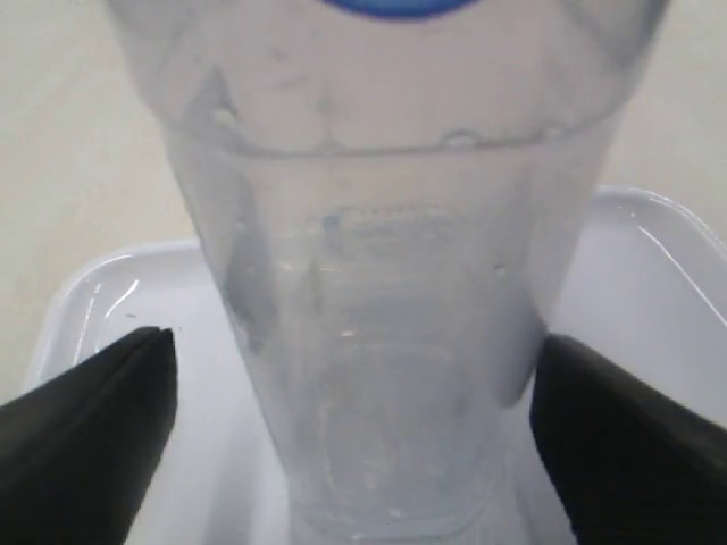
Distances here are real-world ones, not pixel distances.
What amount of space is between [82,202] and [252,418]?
0.494 ft

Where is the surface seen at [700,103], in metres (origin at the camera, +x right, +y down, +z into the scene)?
(0.178, -0.075, 0.297)

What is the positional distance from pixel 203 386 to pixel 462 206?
0.123 m

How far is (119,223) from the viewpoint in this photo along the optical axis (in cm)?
25.4

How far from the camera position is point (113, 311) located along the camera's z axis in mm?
217

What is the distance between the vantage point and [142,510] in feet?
0.533

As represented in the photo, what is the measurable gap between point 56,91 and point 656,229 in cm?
34.5

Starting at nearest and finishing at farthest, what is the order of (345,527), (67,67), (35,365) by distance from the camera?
(345,527) → (35,365) → (67,67)

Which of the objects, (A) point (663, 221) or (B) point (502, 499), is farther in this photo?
(A) point (663, 221)

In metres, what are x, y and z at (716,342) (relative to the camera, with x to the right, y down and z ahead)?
(0.118, 0.032, 0.188)

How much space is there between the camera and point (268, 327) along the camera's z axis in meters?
0.206

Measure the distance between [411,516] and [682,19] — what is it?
36.5 centimetres

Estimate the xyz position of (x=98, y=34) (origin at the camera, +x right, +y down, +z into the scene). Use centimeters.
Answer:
(-19.4, -15.7, 41.6)

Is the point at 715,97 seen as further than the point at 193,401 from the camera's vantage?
Yes

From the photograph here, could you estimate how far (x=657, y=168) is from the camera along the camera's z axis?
0.258m

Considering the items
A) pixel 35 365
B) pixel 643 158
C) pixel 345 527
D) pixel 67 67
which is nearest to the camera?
pixel 345 527

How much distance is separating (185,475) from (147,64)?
261 millimetres

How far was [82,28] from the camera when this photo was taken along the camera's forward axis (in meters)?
0.425

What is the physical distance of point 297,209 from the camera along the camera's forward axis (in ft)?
0.771

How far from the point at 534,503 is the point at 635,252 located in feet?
0.363

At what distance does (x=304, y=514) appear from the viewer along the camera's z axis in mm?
159

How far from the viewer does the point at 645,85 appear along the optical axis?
0.312 m

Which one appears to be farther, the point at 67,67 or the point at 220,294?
the point at 67,67
